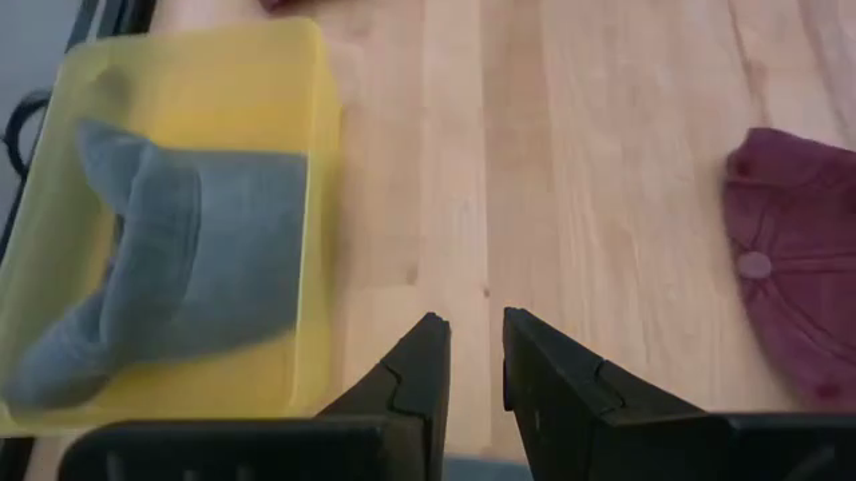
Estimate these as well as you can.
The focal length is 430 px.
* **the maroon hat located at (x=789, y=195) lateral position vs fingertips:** 201 mm right
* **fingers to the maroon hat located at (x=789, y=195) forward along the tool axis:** 152 mm
